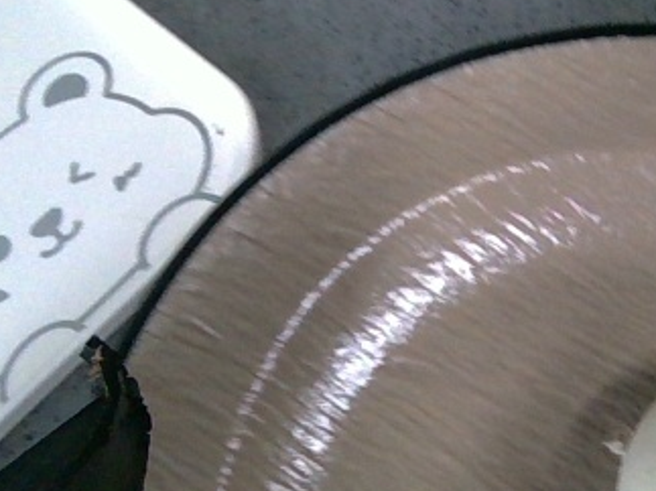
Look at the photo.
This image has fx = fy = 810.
What's the left-right separation from the fingertips to the grey-brown plate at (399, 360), in cm? Tell me briefly.

Around 1.1 cm to the left.

Along the approach direction, how far must the gripper still advance to reach the grey-brown plate, in cm? Tell me briefly.

I'd say 7.3 cm.

